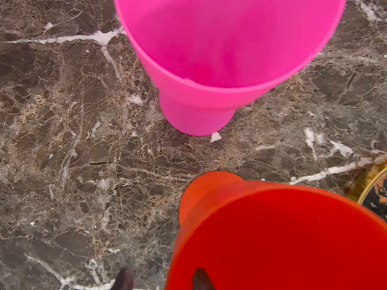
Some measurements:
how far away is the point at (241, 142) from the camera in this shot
Approximately 259 mm
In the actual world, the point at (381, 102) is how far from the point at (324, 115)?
Approximately 51 mm
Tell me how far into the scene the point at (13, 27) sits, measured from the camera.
Approximately 254 mm
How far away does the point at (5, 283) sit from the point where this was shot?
Approximately 243 mm
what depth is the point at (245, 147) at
Approximately 259 mm
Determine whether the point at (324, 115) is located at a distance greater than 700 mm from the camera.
Nope
